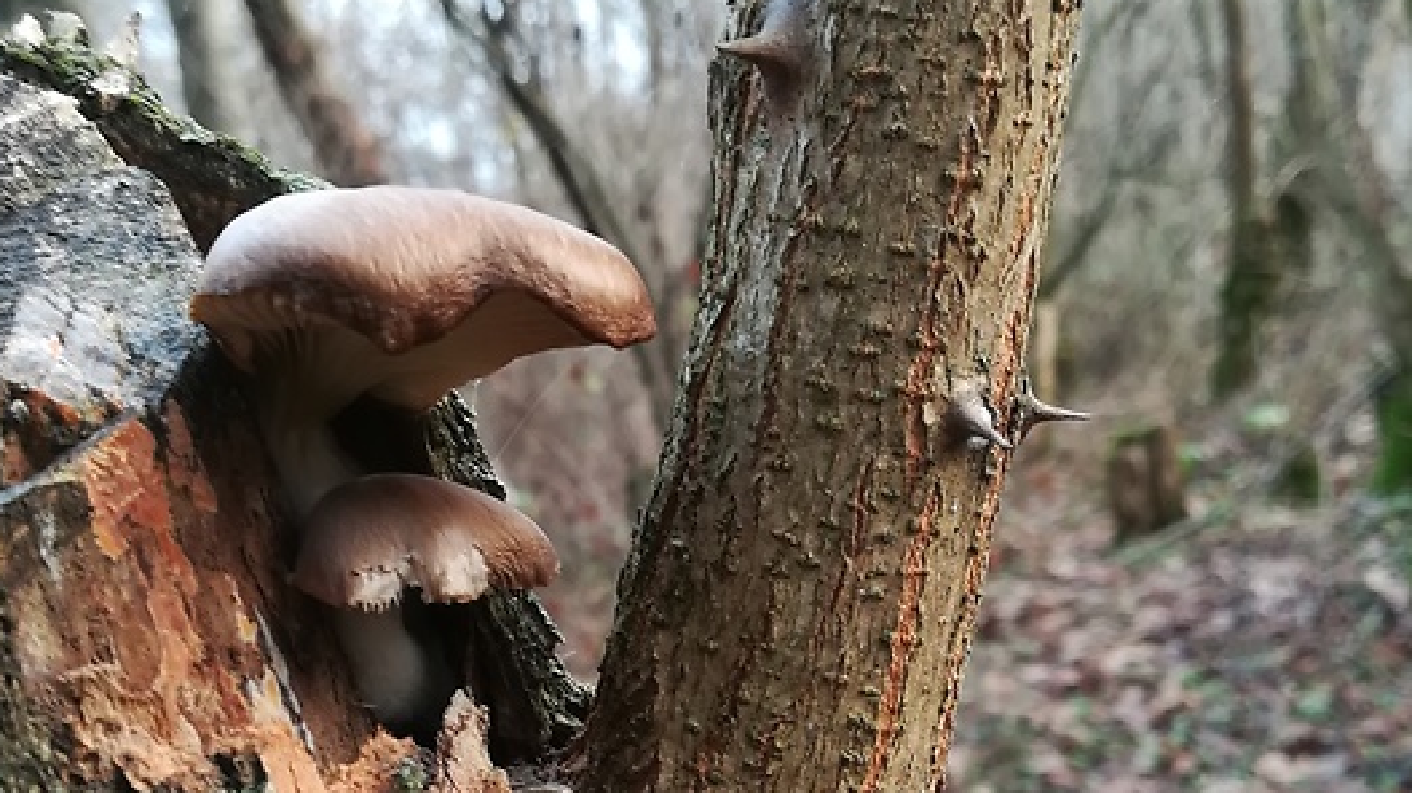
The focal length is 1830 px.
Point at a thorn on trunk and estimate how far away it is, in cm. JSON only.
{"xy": [781, 46], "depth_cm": 33.2}
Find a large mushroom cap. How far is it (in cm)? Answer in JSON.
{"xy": [411, 290], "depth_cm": 29.9}
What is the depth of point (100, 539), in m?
0.298
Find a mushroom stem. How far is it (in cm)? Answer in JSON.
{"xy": [301, 443], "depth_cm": 35.9}
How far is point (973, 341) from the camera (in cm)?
33.7
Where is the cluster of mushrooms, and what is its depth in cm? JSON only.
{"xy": [400, 352], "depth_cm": 30.6}
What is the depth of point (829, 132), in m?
0.333
